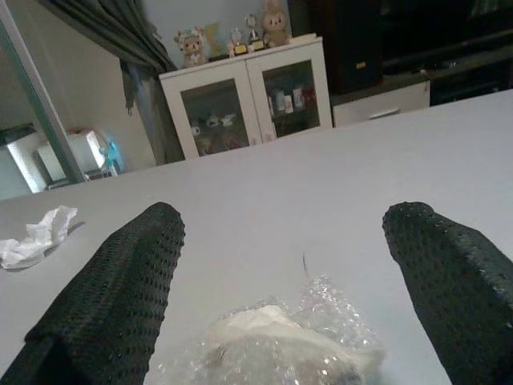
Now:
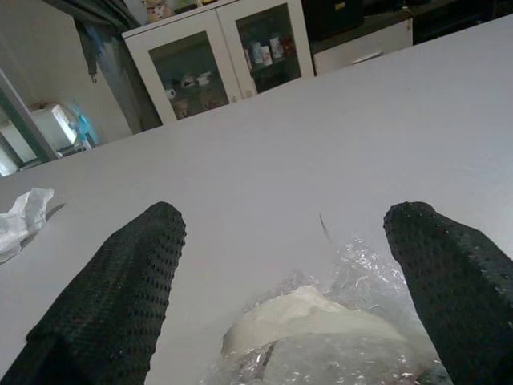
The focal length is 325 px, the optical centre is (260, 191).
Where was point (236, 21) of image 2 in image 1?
[263, 72]
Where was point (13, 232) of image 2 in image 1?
[39, 241]
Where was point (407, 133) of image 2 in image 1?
[401, 188]
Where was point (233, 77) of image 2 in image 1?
[255, 121]
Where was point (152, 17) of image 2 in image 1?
[188, 62]
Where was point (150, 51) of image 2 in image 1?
[182, 92]
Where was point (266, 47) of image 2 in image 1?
[289, 97]
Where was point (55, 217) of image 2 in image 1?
[75, 233]
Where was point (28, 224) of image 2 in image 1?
[52, 237]
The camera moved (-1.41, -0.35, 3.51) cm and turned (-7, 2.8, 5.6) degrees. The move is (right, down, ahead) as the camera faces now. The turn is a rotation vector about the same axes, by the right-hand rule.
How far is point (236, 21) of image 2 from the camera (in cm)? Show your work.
Same point in image 1: (263, 72)
Lens distortion: small
Without the rotation = (263, 72) rotated by (7, -2.8, -5.6) degrees = (233, 26)
Parallax in y = 26 - 21 = 5 px, too small to triangulate
Depth: about 106.8 cm
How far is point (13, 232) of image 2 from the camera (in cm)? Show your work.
Same point in image 1: (39, 241)
Lens distortion: small
Without the rotation = (39, 241) rotated by (7, -2.8, -5.6) degrees = (23, 224)
Parallax in x = 23 - 13 = 10 px
Pixels from centre = 23 - 260 = -237 px
Depth = (focal length * move right - pixels from centre * move ahead) / parallax = (325 * (-1.41) - (-237) * 3.51) / 10 = (-458.25 - (-831.87)) / 10 = 373.62 / 10 = 37.4 cm
